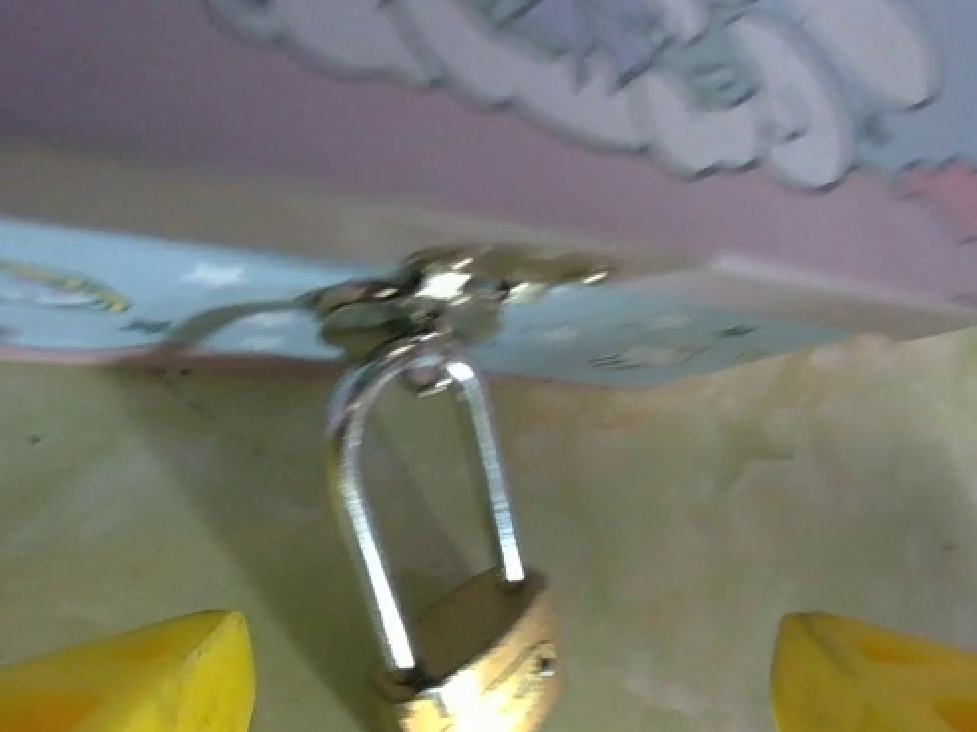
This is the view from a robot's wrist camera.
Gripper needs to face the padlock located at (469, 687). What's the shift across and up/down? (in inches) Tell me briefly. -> 0.2 inches left and 0.9 inches down should do it.
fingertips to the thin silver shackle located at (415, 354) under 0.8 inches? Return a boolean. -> false
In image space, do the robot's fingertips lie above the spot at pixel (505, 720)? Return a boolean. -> True.
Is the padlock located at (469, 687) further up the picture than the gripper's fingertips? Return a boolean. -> False.
